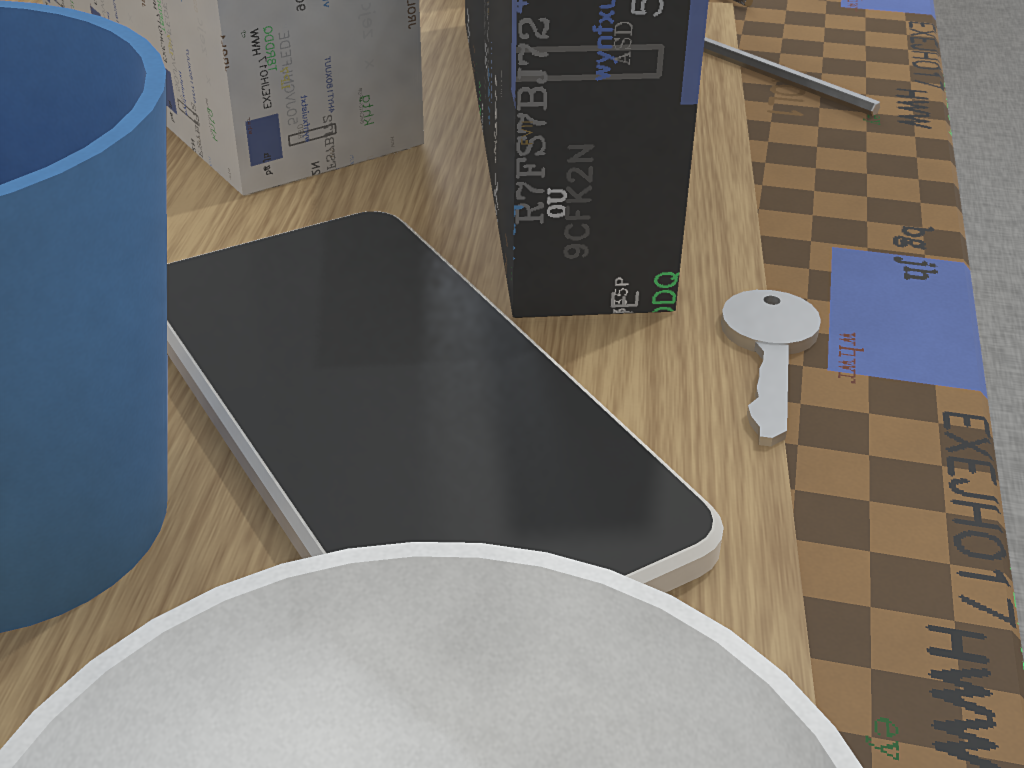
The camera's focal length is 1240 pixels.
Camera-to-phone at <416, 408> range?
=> Around 25.0 centimeters.
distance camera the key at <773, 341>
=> Around 27.9 centimeters.
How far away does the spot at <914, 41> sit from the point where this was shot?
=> Around 43.8 centimeters.
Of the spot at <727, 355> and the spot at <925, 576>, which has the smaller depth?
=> The spot at <925, 576>.
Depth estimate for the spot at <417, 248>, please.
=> Around 30.1 centimeters.
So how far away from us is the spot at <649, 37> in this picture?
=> Around 25.3 centimeters.
